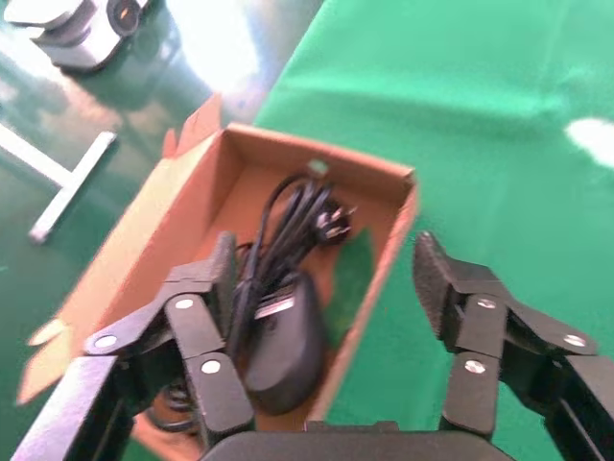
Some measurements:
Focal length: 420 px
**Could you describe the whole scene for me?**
A dark two-fingered gripper is held over an open cardboard box that contains a black device and a bundled black cable with a plug. The box rests on a green surface, and part of a silvery object shows at the upper left.

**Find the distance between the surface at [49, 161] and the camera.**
50.4 centimeters

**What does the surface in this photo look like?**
It is a green surface, with a shiny darker area on the left and a brighter green covering on the right.

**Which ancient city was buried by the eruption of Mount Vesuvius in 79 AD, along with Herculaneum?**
Pompeii was buried along with Herculaneum.

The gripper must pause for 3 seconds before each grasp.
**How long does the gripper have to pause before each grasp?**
It has to pause for 3 seconds.

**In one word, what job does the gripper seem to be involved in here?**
Packing

